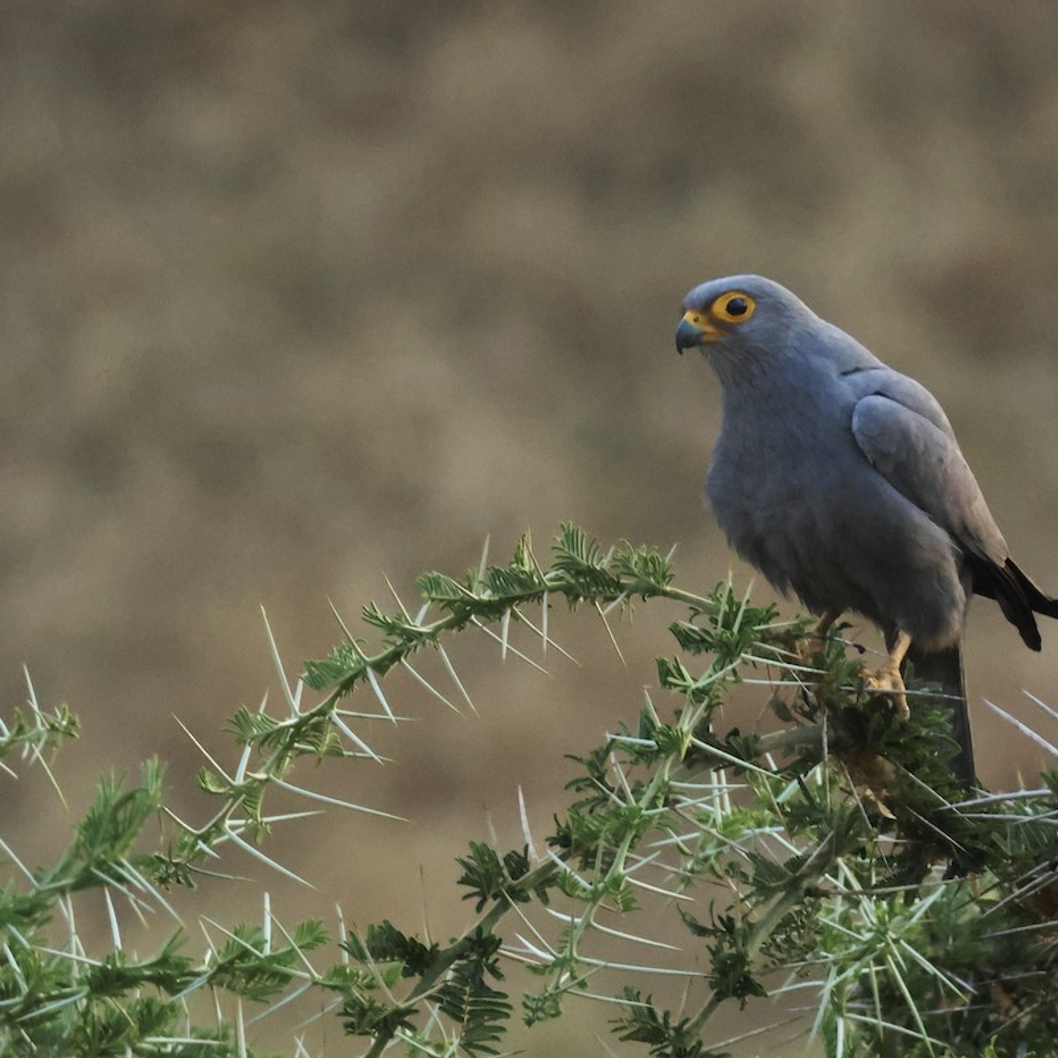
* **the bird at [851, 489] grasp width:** 12.0 cm
